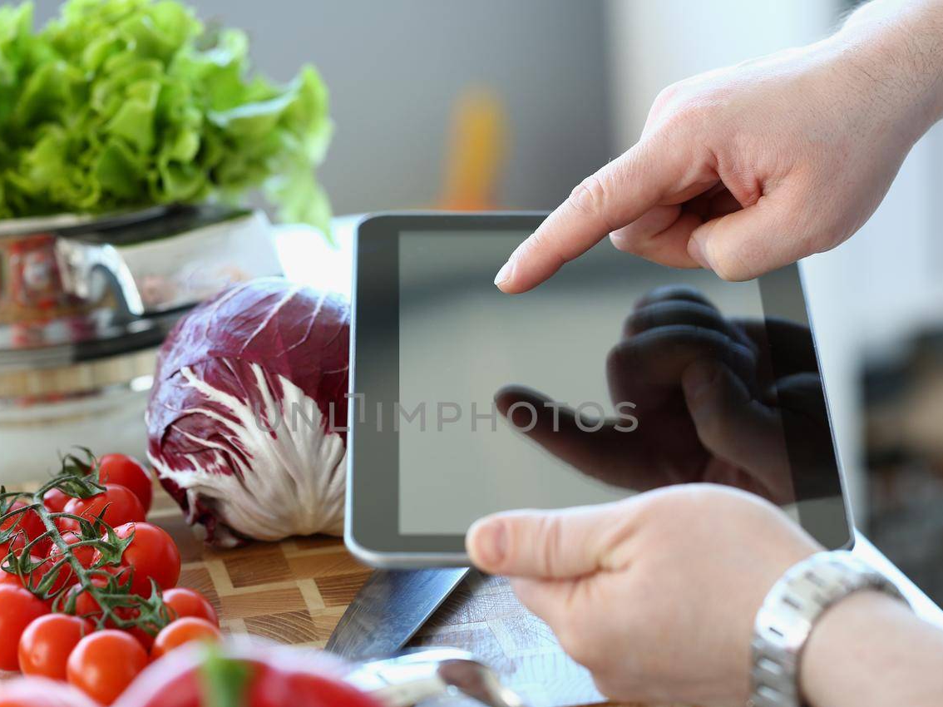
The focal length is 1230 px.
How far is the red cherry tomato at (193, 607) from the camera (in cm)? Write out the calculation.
Opposite edges: (162, 599), (215, 611)
True span ≈ 3.1 cm
Span in pixels = √((215 - 162)² + (611 - 599)²) = 54 px
Depth = focal length × true span / span in pixels = 1230 × 3.1 / 54 = 70.6 cm
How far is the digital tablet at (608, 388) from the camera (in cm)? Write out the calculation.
Opposite edges: (350, 391), (825, 391)
True span ≈ 30.3 cm
Span in pixels = 825 - 350 = 475 px
Depth = focal length × true span / span in pixels = 1230 × 30.3 / 475 = 78.5 cm
